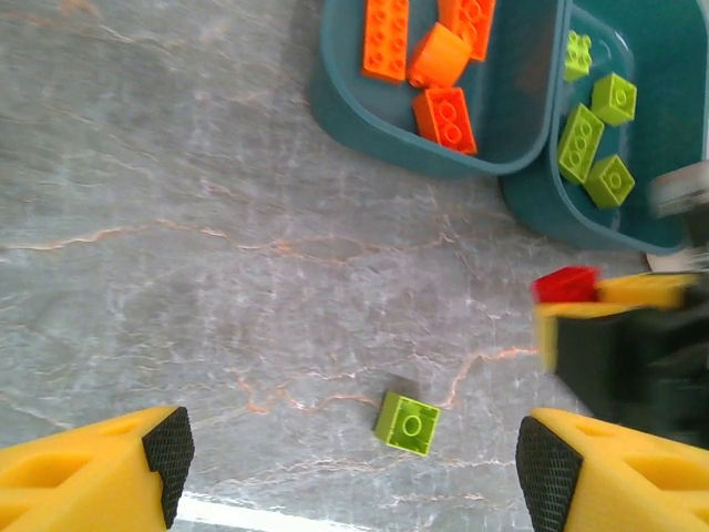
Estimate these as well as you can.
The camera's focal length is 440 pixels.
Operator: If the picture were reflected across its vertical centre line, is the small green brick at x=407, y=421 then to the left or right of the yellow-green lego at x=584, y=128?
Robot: right
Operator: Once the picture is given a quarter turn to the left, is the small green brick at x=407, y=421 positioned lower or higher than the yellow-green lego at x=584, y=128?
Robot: lower
